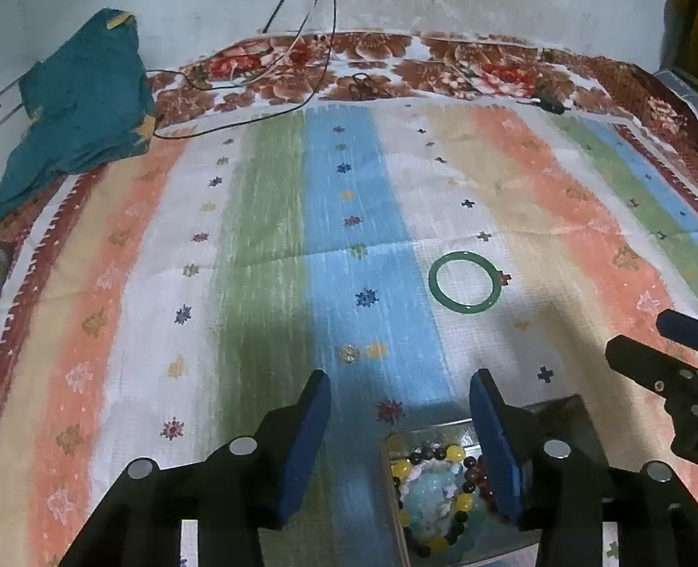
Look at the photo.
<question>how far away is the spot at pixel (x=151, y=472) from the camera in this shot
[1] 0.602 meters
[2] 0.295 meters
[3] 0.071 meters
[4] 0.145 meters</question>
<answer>[3] 0.071 meters</answer>
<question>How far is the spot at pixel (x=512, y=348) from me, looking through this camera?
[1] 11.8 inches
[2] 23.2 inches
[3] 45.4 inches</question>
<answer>[1] 11.8 inches</answer>
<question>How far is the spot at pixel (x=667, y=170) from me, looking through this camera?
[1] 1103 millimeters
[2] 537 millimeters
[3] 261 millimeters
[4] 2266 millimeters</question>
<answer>[2] 537 millimeters</answer>
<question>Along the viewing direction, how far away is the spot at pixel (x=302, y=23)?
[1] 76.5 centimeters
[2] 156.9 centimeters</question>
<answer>[1] 76.5 centimeters</answer>
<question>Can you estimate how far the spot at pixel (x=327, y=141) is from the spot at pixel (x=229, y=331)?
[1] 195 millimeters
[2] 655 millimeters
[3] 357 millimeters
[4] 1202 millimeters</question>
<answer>[3] 357 millimeters</answer>
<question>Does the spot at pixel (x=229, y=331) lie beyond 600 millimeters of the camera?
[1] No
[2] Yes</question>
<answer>[1] No</answer>
